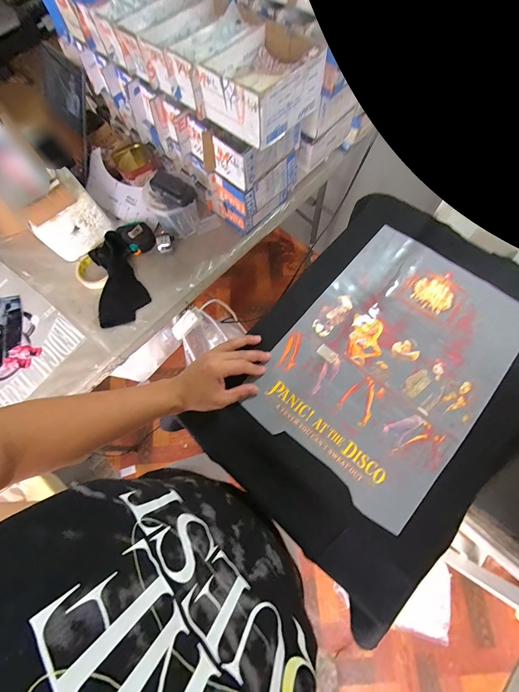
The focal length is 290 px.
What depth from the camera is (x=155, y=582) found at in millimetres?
196

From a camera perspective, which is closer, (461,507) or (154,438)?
(461,507)

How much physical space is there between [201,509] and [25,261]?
745mm

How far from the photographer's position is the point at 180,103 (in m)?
0.523

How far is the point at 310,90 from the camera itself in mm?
468

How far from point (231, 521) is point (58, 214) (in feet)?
2.301

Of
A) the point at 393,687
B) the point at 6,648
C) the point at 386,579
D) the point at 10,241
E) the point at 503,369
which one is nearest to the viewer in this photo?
the point at 6,648

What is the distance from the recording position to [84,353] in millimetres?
645

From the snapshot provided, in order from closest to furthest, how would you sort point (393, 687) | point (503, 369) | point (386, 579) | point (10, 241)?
point (386, 579), point (503, 369), point (10, 241), point (393, 687)

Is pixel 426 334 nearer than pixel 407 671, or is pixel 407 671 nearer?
pixel 426 334

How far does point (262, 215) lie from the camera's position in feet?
2.416

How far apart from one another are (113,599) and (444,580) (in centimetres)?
138.7

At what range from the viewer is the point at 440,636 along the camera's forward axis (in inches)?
41.35

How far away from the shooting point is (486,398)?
43.7 centimetres

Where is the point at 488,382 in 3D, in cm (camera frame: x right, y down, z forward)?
(34.6, 5.6, 44.6)

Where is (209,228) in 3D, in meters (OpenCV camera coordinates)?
(-0.127, -0.298, 0.748)

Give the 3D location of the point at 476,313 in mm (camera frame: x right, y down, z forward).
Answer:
(358, -53, 486)

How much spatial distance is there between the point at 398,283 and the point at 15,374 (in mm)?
804

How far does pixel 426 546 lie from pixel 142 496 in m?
0.365

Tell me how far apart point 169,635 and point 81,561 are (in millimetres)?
74

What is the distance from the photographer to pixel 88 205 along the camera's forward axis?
0.664 metres

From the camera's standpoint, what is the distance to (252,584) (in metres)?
0.278

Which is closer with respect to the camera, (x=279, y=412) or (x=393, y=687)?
(x=279, y=412)
